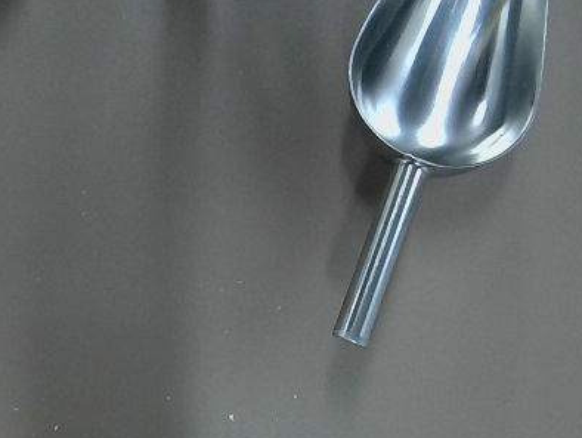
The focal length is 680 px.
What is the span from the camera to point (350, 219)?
38.6 cm

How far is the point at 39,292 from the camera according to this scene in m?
0.38

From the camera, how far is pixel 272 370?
1.237ft

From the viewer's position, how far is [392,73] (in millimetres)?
364

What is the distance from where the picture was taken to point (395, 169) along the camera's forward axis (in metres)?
0.35

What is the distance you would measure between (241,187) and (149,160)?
0.05 metres

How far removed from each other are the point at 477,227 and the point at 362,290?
0.320 feet

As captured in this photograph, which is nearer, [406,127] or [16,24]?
[406,127]

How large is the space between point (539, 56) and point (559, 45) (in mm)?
46

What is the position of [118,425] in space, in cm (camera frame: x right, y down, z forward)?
(-9.6, 11.5, 37.1)

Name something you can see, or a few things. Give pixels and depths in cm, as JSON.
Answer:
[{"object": "shiny steel scoop", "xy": [451, 51], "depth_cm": 37.6}]

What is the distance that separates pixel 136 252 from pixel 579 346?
0.831 feet

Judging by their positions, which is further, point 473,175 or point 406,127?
point 473,175

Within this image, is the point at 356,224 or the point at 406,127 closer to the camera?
the point at 406,127

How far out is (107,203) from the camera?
0.38 meters

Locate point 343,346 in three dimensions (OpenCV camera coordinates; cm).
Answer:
(2.9, 7.1, 38.0)

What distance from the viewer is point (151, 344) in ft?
1.23

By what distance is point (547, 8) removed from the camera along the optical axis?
1.216 feet
